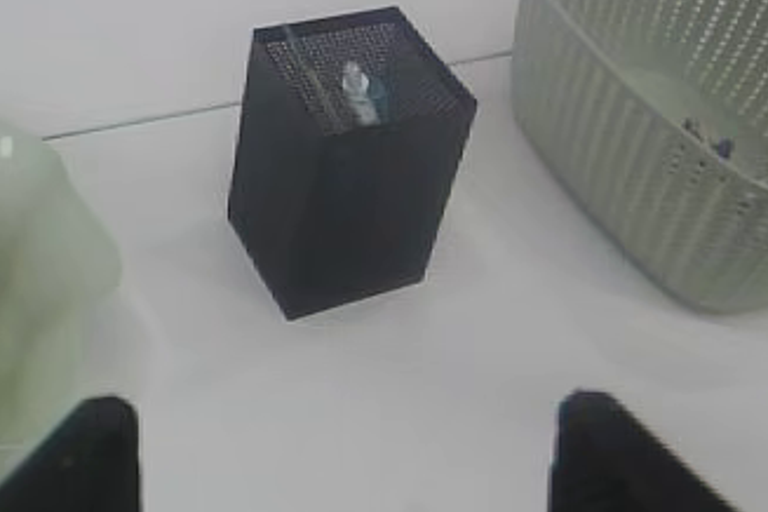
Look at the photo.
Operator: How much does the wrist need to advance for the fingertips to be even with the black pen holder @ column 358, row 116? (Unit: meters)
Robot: Approximately 0.322 meters.
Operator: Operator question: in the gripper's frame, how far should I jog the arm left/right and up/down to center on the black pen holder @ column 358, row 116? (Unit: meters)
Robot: Right 0.008 meters and down 0.067 meters.
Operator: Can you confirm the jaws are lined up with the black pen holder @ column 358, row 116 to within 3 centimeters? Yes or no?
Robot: No.
